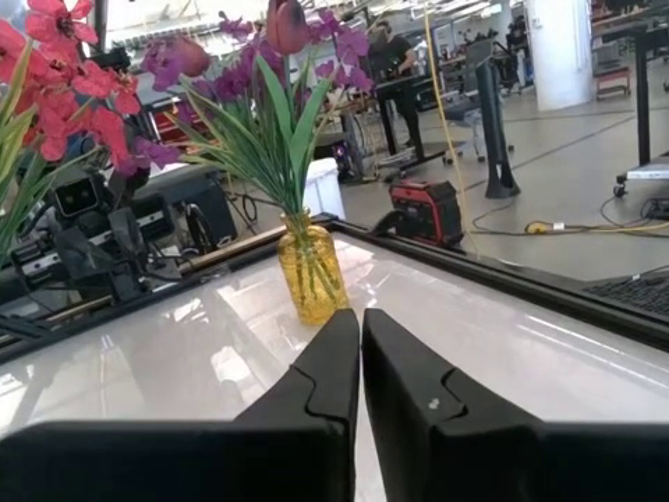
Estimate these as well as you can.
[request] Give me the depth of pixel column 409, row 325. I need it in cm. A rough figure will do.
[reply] 46 cm.
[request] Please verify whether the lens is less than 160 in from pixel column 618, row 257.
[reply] Yes.
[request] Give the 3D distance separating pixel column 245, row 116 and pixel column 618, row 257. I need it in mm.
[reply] 2150 mm.
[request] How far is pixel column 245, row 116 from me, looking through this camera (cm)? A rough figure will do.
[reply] 47 cm.
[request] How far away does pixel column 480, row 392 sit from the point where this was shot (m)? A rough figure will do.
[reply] 0.07 m.
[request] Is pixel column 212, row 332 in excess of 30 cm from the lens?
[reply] Yes.
